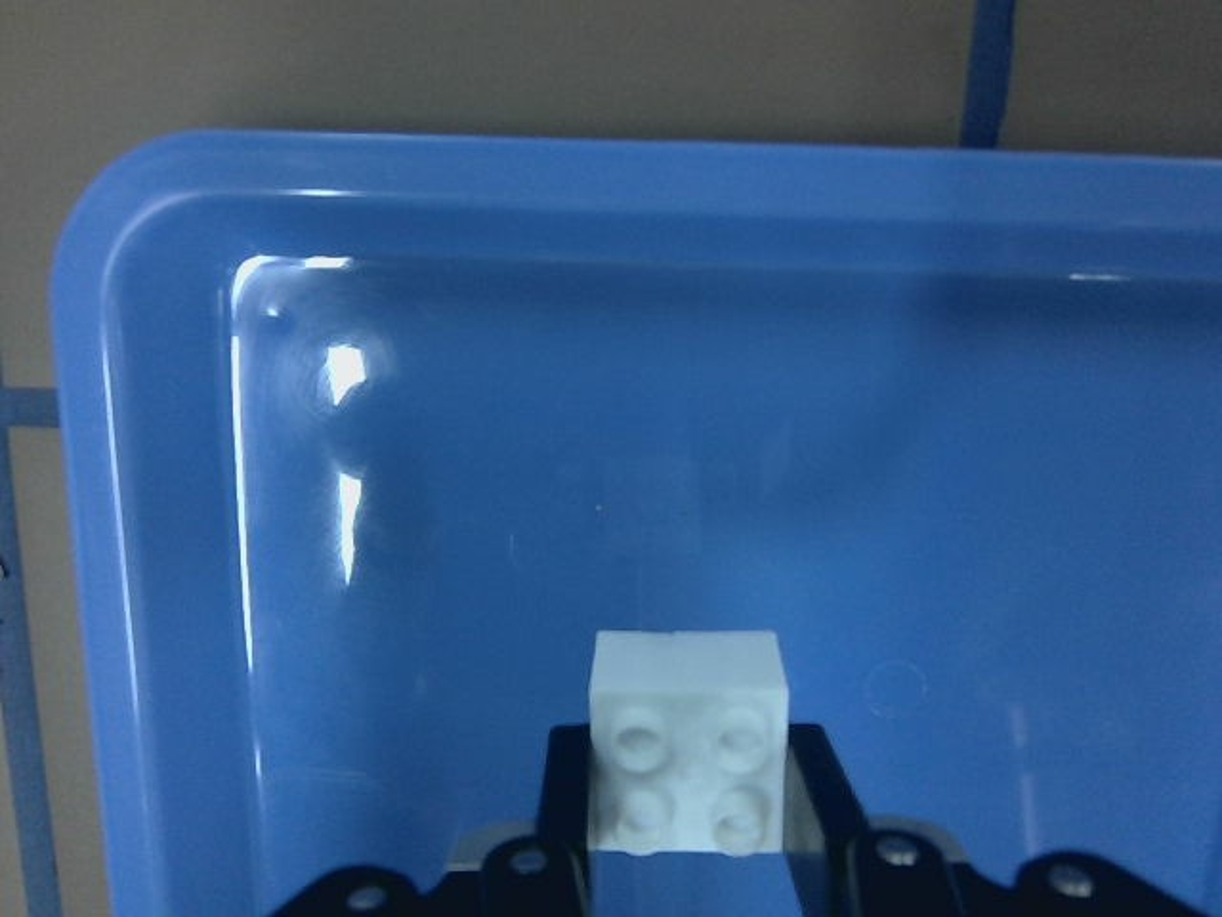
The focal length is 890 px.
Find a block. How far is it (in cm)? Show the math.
Position in the image: (690, 705)
Edge pixels: (687, 850), (690, 632)
Span in pixels = √((690 - 687)² + (850 - 632)²) = 218 px
Actual span ≈ 3.6 cm
Distance from the camera = focal length × actual span / span in pixels = 890 × 3.6 / 218 = 14.7 cm
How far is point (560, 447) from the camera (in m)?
0.221
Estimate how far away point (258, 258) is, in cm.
21.1
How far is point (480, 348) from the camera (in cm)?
21.6
